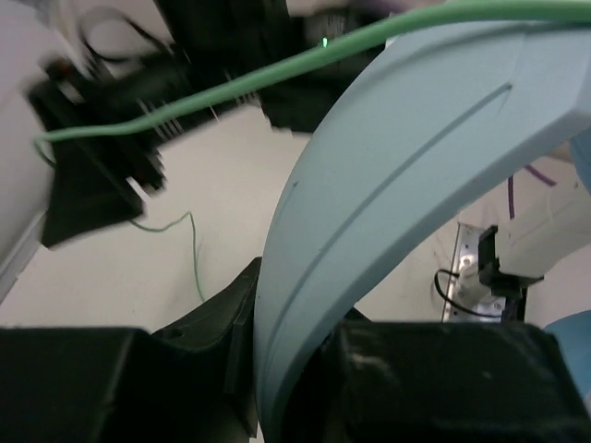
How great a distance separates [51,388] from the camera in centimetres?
3.1

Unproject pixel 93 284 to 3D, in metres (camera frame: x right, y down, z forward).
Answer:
(-0.346, 0.099, 0.606)

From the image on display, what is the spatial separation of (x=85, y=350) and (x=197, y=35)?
0.723 feet

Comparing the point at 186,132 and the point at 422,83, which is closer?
the point at 422,83

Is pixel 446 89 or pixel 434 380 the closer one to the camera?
pixel 434 380

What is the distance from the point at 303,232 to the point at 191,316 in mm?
36

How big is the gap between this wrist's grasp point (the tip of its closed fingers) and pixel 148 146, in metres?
0.153

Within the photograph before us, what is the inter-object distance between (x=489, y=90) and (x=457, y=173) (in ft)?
0.058

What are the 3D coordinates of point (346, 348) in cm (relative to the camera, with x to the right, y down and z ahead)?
(0.4, 1.1, 3.3)

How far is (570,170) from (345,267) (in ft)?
2.682

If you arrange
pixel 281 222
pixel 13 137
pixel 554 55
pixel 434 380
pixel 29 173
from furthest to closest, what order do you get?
1. pixel 29 173
2. pixel 13 137
3. pixel 281 222
4. pixel 554 55
5. pixel 434 380

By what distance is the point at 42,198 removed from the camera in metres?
0.693

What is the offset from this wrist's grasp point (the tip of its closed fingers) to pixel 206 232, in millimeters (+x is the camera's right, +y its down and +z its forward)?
(-158, -6, 495)

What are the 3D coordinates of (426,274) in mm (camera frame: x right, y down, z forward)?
(218, 82, 613)

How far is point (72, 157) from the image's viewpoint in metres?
0.228

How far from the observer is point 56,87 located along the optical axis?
0.684ft

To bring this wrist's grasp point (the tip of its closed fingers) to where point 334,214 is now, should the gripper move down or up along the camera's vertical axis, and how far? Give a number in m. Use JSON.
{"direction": "up", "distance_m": 0.019}

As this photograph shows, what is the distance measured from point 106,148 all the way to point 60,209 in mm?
57

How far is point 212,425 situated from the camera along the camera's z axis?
0.060 metres

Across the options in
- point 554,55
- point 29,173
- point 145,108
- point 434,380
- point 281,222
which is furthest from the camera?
point 29,173

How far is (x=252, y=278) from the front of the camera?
11.7 cm

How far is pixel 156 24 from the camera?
741 millimetres

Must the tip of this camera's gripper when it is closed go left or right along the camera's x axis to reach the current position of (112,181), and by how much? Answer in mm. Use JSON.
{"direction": "left", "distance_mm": 120}

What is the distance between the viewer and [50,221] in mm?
249

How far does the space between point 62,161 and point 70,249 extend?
0.483m

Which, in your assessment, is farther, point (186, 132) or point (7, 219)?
point (7, 219)

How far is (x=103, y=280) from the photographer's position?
0.609 m
